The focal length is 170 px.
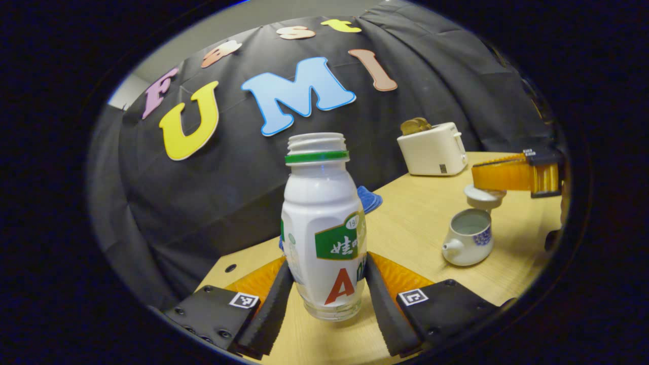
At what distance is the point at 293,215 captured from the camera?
8.7 cm

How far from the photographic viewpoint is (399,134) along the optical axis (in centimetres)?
57.2

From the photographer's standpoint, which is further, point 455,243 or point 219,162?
point 219,162

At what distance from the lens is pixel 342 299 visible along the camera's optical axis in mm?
95

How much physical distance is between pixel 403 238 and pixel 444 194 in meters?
0.185

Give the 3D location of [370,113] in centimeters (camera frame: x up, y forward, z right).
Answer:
(31.4, 54.6, 17.3)

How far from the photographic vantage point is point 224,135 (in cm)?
50.5

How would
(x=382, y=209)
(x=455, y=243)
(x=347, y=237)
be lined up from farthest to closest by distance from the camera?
(x=382, y=209), (x=455, y=243), (x=347, y=237)

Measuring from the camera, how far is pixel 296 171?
0.092 metres

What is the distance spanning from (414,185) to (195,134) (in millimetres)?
866

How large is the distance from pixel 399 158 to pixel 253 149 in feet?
1.817

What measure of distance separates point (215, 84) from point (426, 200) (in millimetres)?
945

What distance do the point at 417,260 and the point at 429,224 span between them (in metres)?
0.103

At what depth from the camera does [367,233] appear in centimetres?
34.1

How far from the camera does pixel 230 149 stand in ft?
1.685

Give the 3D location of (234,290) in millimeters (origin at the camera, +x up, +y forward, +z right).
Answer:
(-76, 71, -58)

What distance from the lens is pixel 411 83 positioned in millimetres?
537

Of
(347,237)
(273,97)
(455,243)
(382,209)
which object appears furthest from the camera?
(273,97)

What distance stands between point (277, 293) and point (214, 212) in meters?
0.612

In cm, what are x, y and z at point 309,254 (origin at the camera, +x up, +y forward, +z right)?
(-4.5, 8.6, -0.9)

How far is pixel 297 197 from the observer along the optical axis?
0.287 ft

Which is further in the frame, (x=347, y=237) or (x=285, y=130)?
(x=285, y=130)

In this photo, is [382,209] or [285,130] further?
[285,130]
